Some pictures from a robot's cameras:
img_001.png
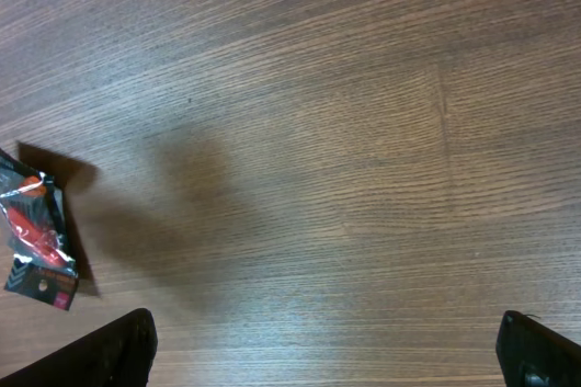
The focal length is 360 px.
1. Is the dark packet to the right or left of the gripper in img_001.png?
Left.
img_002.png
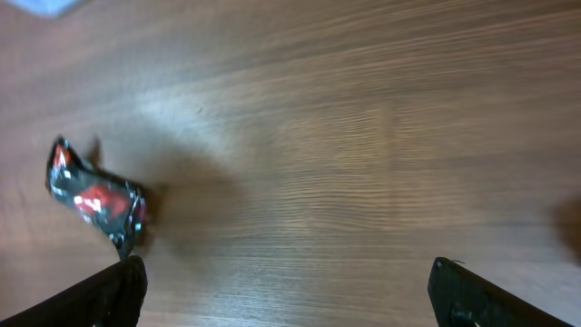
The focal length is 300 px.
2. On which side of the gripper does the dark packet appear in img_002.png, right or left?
Left.
